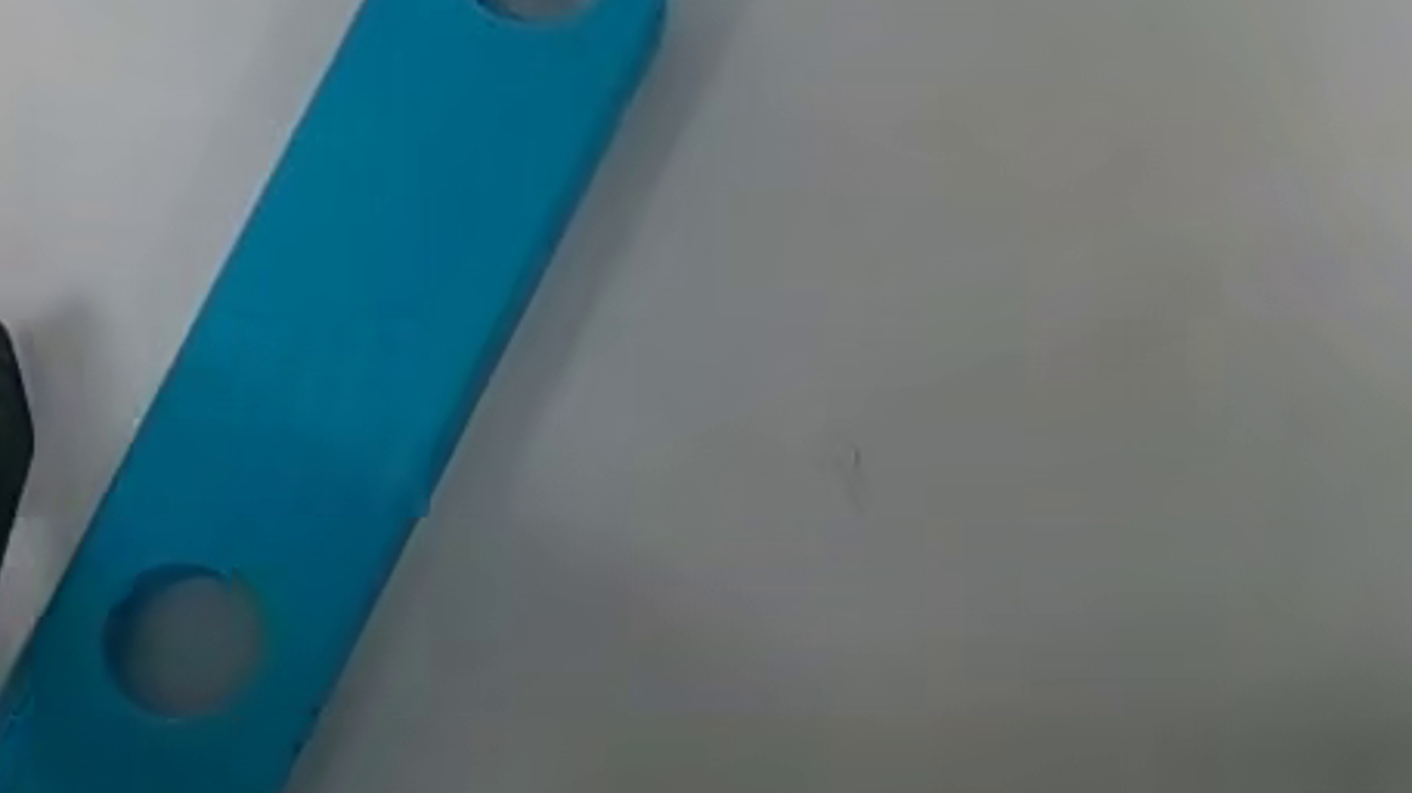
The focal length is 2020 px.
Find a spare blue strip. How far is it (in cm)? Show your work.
Position in the image: (317, 475)
Edges: (51, 603), (309, 738)
Apparent span = √((309 - 51)² + (738 - 603)²) = 291 px
Actual span ≈ 1.9 cm
Distance from the camera = focal length × actual span / apparent span = 2020 × 1.9 / 291 = 13.2 cm
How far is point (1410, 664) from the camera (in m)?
0.13
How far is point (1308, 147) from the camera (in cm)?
14.0
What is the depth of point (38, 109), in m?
0.14
